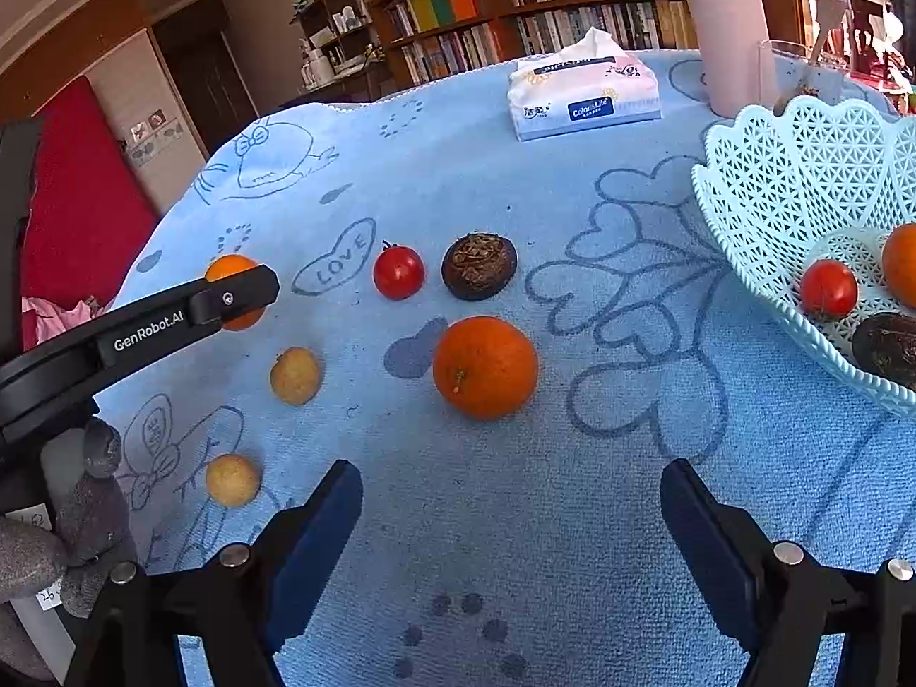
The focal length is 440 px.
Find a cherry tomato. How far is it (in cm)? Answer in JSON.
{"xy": [400, 275], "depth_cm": 22.5}
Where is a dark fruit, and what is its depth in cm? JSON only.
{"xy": [478, 265], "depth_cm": 20.9}
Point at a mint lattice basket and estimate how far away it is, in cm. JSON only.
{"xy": [804, 186], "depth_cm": 18.4}
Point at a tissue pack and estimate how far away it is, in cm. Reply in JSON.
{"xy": [592, 83], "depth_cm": 30.0}
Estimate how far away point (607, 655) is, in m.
0.100
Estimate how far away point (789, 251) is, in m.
0.175
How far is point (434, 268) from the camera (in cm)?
24.6
